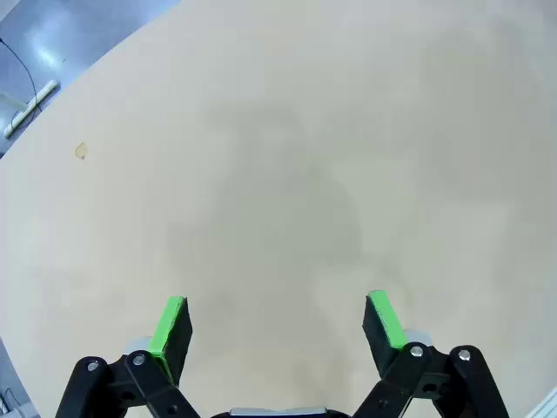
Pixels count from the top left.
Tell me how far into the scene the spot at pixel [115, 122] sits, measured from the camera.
11.3 inches.
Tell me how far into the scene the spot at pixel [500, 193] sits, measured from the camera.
9.4 inches.
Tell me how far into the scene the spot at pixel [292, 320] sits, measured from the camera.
9.7 inches.
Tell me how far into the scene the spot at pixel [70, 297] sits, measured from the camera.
10.6 inches.
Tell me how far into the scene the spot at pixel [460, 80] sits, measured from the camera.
10.0 inches.
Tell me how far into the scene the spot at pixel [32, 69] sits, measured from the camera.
56.9 inches.
